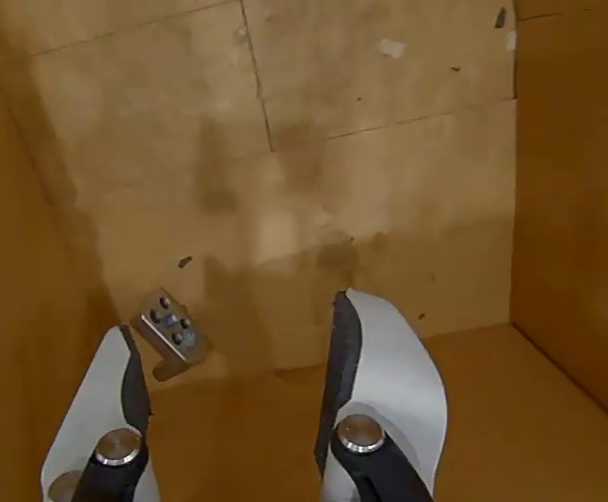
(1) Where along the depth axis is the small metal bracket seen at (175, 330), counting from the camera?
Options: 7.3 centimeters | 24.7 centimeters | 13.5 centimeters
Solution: 24.7 centimeters
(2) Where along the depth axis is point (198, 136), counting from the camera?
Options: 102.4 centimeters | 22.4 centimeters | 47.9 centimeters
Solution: 22.4 centimeters
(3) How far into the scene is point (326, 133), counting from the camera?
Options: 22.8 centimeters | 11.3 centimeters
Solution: 22.8 centimeters
